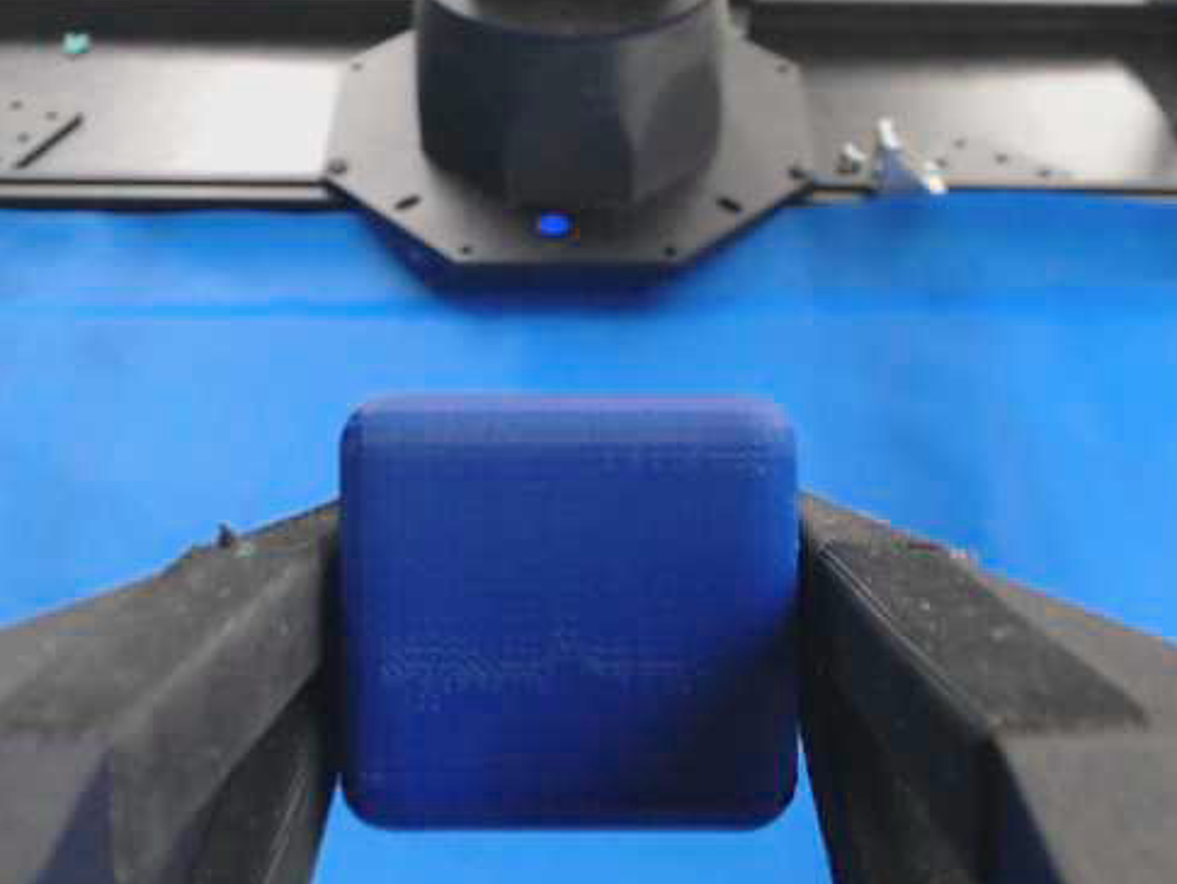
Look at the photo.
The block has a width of 1.7 inches.
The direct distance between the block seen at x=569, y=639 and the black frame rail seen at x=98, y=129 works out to 24.3 inches.
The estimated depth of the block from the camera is 5.6 inches.
